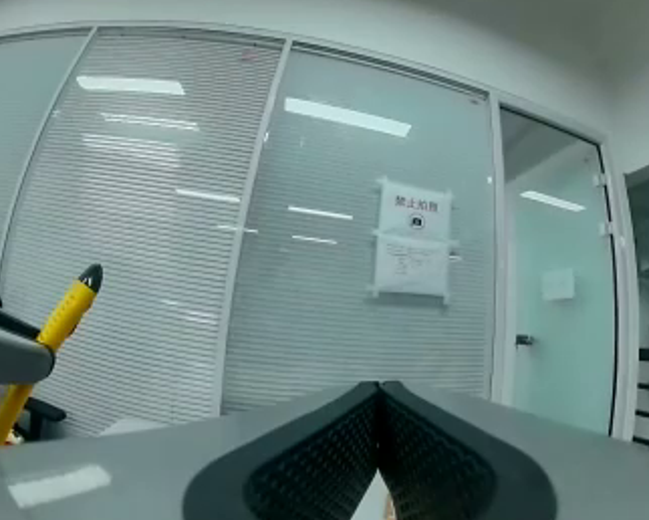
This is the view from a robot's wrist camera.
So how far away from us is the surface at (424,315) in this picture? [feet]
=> 3.7ft or so.
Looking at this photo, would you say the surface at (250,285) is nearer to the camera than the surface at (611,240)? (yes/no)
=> yes
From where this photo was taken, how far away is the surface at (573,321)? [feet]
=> It's 4.7ft away.
